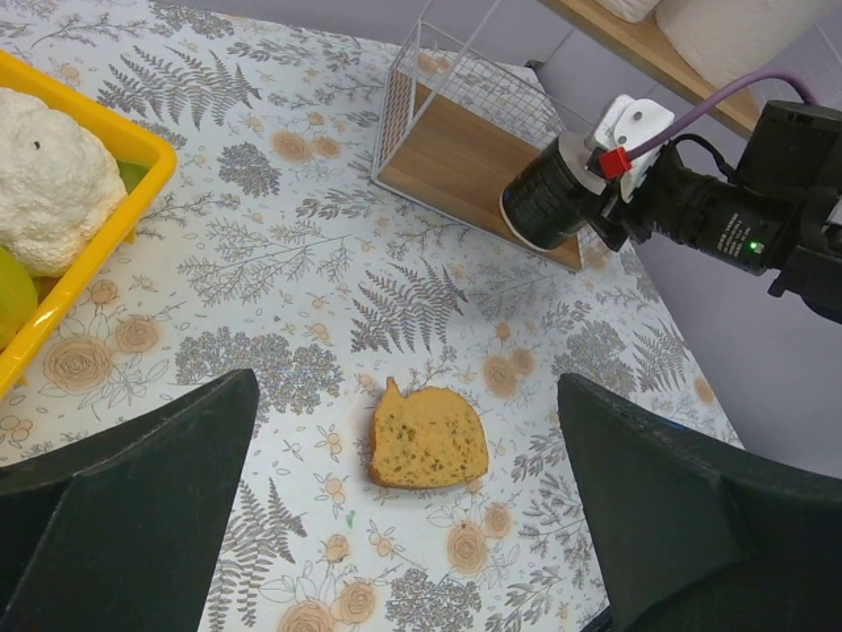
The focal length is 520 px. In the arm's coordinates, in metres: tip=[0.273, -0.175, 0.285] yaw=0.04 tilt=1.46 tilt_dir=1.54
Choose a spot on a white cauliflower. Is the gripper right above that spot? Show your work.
White cauliflower: pixel (62, 187)
Going straight down, the gripper lands at: (209, 527)
Error right in the image ≈ -0.139 m
Error up in the image ≈ 0.164 m
Image right, in the arm's axes = (cos(yaw), sin(yaw)) = (cos(0.04), sin(0.04)) = (0.999, 0.040)
Image up, in the arm's axes = (-sin(yaw), cos(yaw)) = (-0.040, 0.999)
Move = error right * image right + error up * image up = -0.139 * (0.999, 0.040) + 0.164 * (-0.040, 0.999) = (-0.145, 0.158) m
Target = tip + move = (0.273, -0.175) + (-0.145, 0.158) = (0.128, -0.017) m
Distance to move = sqrt((-0.145)^2 + 0.158^2) = 0.214 m
Lined up (within 0.02 m)? 0.214 >= 0.02, so no
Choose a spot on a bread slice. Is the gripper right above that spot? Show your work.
Bread slice: pixel (428, 437)
Going straight down, the gripper lands at: (209, 527)
Error right in the image ≈ 0.153 m
Error up in the image ≈ 0.081 m
Image right, in the arm's axes = (cos(yaw), sin(yaw)) = (cos(0.04), sin(0.04)) = (0.999, 0.040)
Image up, in the arm's axes = (-sin(yaw), cos(yaw)) = (-0.040, 0.999)
Move = error right * image right + error up * image up = 0.153 * (0.999, 0.040) + 0.081 * (-0.040, 0.999) = (0.150, 0.087) m
Target = tip + move = (0.273, -0.175) + (0.150, 0.087) = (0.423, -0.088) m
Distance to move = sqrt(0.150^2 + 0.087^2) = 0.173 m
Lined up (within 0.02 m)? 0.173 >= 0.02, so no
